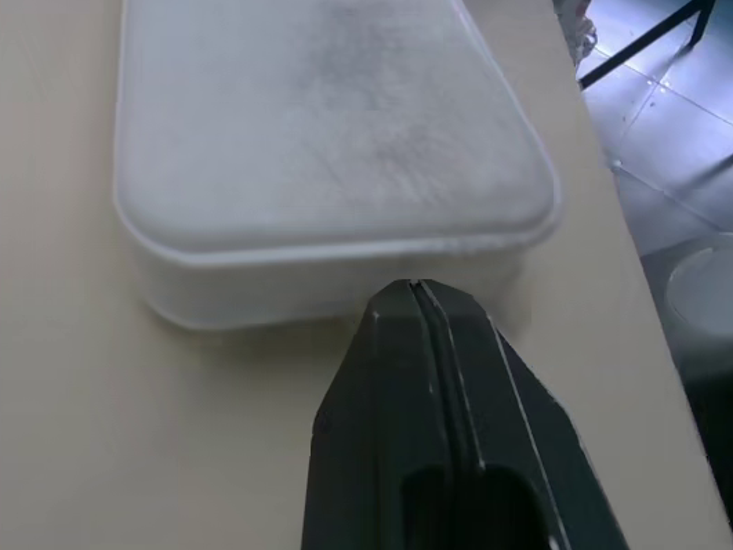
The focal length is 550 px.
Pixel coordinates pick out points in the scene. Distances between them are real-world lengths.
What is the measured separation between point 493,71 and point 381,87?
0.03m

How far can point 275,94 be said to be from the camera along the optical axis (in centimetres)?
11.0

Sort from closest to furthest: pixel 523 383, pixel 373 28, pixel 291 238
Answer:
pixel 523 383 → pixel 291 238 → pixel 373 28

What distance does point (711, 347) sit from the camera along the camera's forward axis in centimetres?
30.4

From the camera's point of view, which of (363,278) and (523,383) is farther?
(363,278)

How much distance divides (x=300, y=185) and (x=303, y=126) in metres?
0.01

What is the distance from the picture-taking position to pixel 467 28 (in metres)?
0.14

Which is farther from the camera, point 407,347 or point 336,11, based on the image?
point 336,11

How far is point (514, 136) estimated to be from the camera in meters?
0.12

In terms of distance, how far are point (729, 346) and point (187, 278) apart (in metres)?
0.31

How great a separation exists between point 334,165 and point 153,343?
0.163 feet

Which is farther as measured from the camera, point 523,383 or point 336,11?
point 336,11

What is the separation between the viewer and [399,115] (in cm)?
11.2

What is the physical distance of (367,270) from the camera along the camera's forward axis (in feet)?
0.33

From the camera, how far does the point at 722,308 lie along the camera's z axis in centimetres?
30.7

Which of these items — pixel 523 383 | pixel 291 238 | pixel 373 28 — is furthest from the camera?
pixel 373 28

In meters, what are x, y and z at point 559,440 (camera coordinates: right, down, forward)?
(0.021, 0.018, 0.061)

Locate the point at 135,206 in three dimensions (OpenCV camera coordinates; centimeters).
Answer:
(-3.9, -1.2, 9.2)

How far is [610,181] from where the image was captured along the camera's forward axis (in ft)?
0.54

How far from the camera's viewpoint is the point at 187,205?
92 mm

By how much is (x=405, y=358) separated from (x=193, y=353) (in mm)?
56

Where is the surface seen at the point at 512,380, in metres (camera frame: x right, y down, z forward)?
(0.018, 0.013, 0.066)

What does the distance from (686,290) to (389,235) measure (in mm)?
294
